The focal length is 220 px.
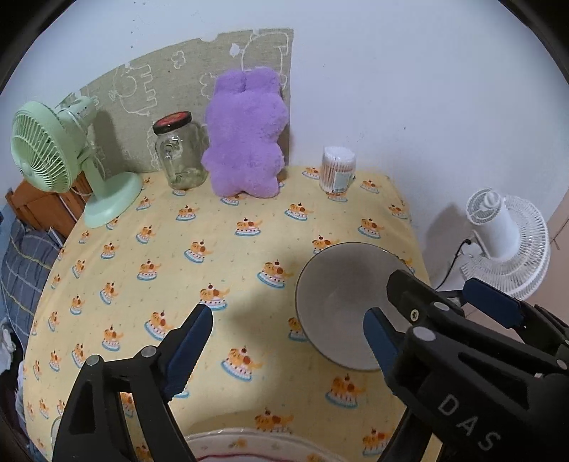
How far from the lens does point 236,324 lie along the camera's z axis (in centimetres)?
23.3

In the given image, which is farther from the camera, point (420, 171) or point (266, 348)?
point (420, 171)

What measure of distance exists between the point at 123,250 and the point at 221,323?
0.728ft

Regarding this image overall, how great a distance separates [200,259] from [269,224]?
113 mm

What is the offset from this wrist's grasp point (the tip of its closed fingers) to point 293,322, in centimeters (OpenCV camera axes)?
(0.8, 4.9, 10.6)

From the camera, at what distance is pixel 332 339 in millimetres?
169

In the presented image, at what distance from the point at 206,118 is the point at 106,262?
0.29m

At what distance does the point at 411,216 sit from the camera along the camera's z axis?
51.9 cm

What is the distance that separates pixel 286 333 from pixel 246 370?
60mm

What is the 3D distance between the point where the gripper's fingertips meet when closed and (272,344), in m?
0.12

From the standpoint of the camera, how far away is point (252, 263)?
28.3cm

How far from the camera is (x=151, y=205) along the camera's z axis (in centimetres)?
35.3

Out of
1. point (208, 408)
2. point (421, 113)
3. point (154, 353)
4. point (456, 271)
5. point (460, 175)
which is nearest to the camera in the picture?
point (154, 353)

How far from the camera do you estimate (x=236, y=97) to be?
26.8 centimetres

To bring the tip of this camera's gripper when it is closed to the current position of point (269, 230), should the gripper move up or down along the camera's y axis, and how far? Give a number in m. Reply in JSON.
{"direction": "up", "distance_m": 0.060}

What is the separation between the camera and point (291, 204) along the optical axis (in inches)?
13.78

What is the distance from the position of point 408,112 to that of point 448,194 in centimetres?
26.4

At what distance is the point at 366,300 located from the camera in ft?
0.71

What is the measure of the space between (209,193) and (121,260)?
19.7 cm

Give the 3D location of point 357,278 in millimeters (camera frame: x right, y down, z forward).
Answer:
(74, 32, 220)

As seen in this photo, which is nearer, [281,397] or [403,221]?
[281,397]

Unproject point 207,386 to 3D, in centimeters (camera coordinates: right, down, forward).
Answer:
(-8.5, 14.7, 18.8)

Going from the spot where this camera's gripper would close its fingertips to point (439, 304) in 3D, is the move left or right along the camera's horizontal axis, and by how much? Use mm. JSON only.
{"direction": "right", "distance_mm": 61}

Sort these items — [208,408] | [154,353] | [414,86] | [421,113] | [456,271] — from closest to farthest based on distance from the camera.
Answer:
1. [154,353]
2. [208,408]
3. [414,86]
4. [421,113]
5. [456,271]

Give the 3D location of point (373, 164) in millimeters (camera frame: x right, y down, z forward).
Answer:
(184, -177, 412)

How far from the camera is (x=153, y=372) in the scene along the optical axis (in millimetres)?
60

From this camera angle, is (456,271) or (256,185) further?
(456,271)
